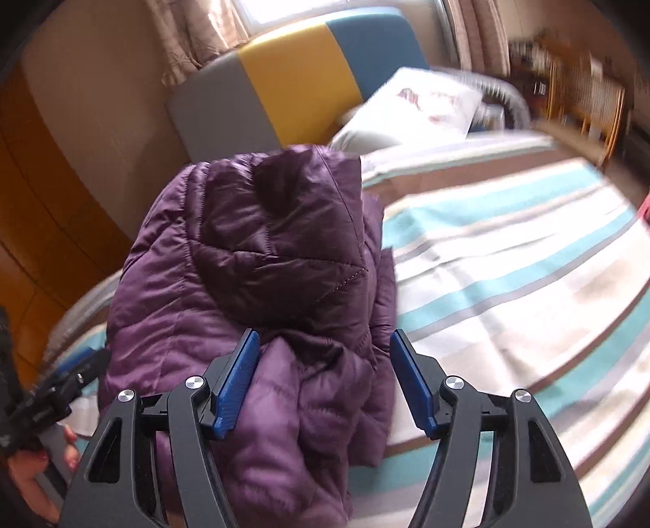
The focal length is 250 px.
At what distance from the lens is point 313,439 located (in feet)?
0.34

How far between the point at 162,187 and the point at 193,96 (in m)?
0.62

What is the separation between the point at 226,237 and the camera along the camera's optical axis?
15.7cm

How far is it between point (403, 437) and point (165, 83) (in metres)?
1.34

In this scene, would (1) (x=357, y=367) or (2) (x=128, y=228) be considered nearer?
(1) (x=357, y=367)

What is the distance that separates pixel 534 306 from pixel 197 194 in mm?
282

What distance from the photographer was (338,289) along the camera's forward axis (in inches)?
5.48

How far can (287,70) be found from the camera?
0.71 meters

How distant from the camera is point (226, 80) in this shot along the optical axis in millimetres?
691

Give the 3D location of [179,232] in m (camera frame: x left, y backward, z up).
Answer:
(0.113, -0.167, 0.027)

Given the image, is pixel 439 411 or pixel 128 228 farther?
pixel 128 228

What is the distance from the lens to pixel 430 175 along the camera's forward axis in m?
0.27

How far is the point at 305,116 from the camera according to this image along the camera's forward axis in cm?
82.8

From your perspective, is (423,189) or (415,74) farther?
(415,74)

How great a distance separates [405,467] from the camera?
116 millimetres

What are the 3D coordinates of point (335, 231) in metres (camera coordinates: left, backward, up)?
(-0.005, -0.138, 0.020)

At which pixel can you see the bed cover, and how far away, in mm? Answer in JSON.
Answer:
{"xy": [508, 284], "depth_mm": 165}

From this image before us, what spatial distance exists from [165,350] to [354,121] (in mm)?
663

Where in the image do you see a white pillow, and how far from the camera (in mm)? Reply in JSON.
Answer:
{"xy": [414, 106], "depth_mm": 531}

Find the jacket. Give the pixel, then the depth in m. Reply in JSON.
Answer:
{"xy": [252, 260], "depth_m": 0.147}
